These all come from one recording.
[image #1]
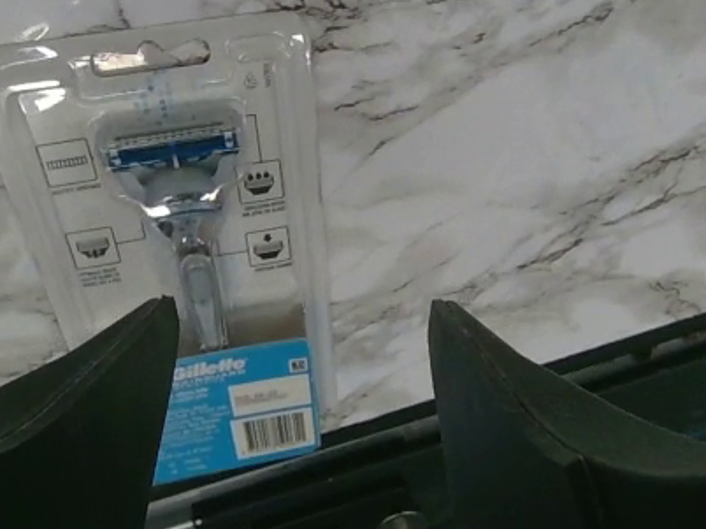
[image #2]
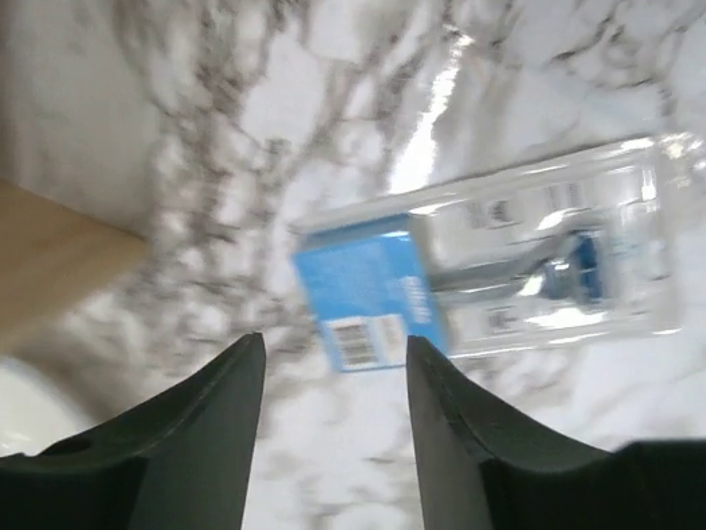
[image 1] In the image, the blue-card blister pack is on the left.
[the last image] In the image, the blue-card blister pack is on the right.
